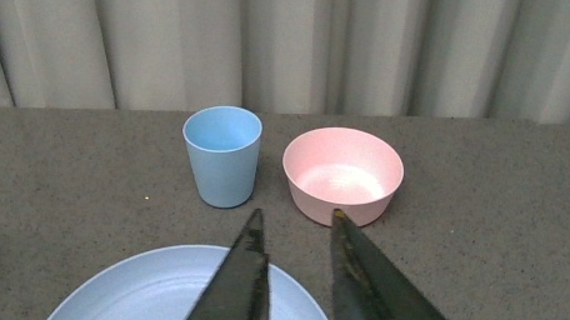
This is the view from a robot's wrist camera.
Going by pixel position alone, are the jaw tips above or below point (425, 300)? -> above
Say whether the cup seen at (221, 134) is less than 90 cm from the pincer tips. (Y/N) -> Y
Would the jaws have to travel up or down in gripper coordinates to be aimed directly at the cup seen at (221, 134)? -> down
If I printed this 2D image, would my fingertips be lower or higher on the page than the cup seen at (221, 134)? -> lower
